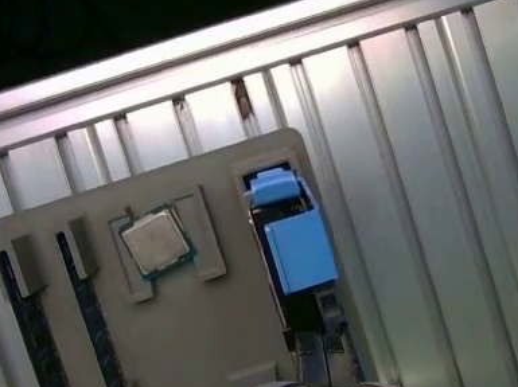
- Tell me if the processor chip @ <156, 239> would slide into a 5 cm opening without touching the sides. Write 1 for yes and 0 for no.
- 1
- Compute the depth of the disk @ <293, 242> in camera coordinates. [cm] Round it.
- 19 cm
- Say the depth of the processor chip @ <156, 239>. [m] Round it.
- 0.33 m
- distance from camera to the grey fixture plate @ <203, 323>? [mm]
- 340 mm
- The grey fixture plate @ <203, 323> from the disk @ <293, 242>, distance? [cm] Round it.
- 18 cm
